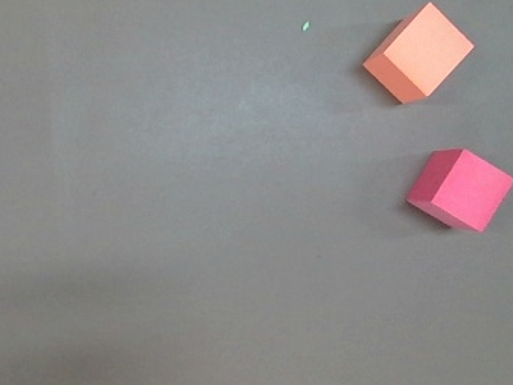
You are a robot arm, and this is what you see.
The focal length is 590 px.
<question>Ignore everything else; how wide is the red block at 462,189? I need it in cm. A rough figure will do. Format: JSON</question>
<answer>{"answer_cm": 8}</answer>
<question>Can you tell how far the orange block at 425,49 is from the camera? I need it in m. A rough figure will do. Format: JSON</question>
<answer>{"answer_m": 0.54}</answer>
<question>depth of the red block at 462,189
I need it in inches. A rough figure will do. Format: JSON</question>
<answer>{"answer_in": 22}</answer>
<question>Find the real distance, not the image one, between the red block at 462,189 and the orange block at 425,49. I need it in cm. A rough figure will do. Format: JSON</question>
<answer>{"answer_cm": 14}</answer>
